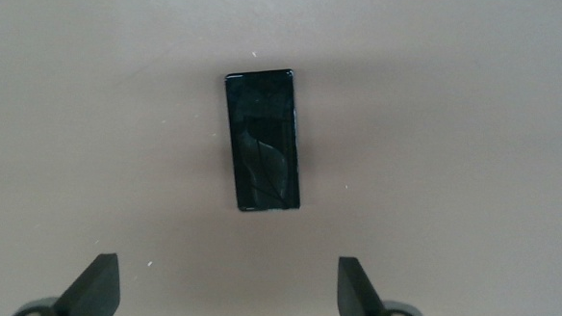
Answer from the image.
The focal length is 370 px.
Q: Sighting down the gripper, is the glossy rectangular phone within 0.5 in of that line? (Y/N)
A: N
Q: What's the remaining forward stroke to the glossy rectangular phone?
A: ~10 in
